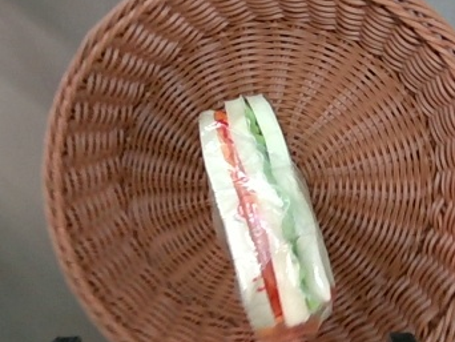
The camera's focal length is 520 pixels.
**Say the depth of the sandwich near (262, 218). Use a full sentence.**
The sandwich near (262, 218) has a depth from the camera of 27.9cm.

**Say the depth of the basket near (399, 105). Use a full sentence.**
The basket near (399, 105) has a depth from the camera of 34.3cm.

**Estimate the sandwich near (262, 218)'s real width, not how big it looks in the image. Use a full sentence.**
To grasp the sandwich near (262, 218), the gripper must open about 5.0cm.

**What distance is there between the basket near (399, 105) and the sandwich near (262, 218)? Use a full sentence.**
A straight line from the basket near (399, 105) to the sandwich near (262, 218) would be 12.9cm long.

